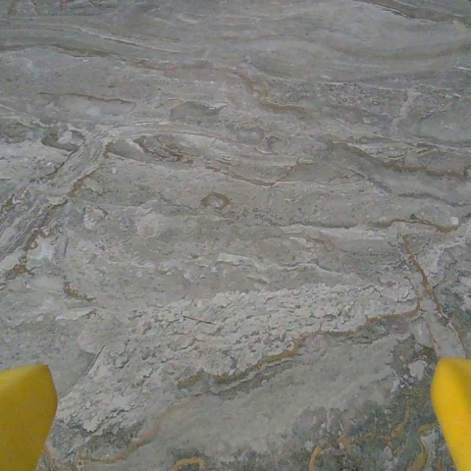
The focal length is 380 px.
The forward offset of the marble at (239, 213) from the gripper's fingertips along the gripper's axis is 114 mm.
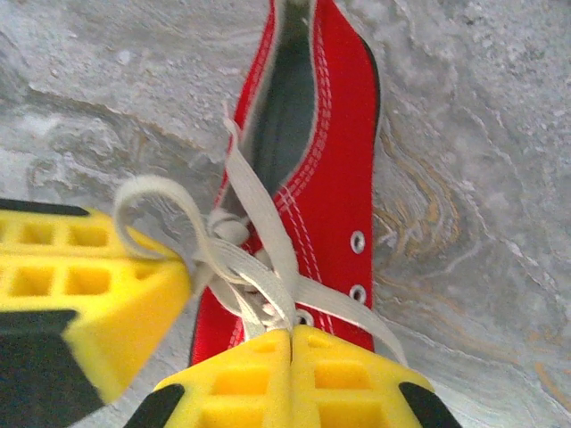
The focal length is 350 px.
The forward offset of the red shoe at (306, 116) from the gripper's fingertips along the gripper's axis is 61 mm.
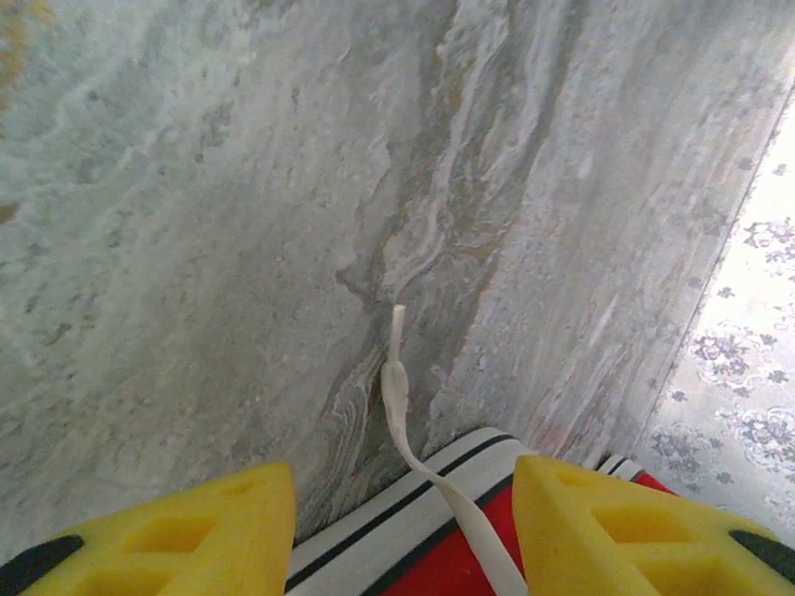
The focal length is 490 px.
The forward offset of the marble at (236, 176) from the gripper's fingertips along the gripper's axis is 18 mm.
